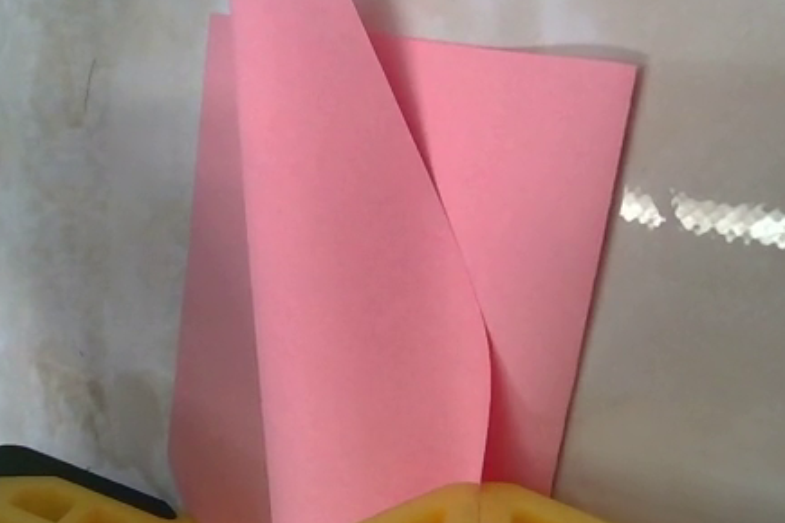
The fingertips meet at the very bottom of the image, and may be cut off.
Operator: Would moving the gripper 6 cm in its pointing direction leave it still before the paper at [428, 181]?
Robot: No.
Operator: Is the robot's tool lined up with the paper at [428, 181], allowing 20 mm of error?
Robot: No.
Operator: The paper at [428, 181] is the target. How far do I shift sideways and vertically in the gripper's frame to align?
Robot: 0.7 cm to the left, 3.8 cm up.
